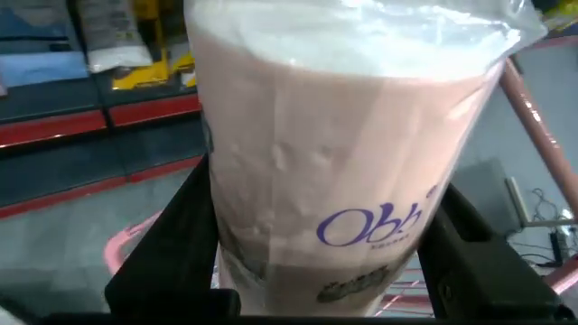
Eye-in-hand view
camera range to pixel <144, 84> = 538 millimetres
direct distance pixel <44, 301>–pixel <172, 73> = 730 millimetres
straight-line distance pixel <153, 97> to pixel <89, 236> = 543 millimetres
pixel <33, 80> distance from lens = 469 millimetres
depth to pixel <172, 73> = 548 millimetres
closer one (pixel <153, 97>, pixel <89, 236>) = Pixel <153, 97>
pixel <44, 301> depth estimate = 783 millimetres
